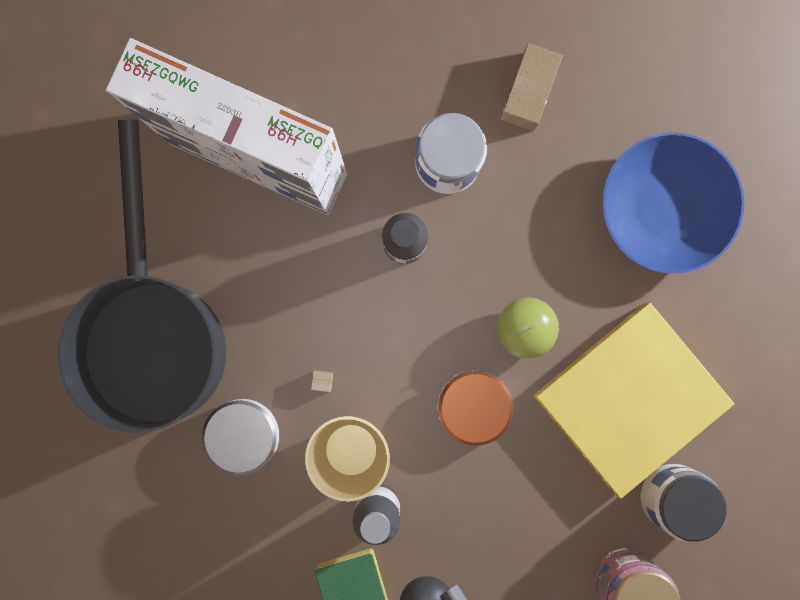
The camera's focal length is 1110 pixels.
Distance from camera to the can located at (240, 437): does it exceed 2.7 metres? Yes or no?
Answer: No.
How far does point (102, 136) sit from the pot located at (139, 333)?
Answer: 0.24 metres.
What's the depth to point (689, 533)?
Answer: 1.19 metres.
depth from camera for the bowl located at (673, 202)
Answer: 1.30 metres.
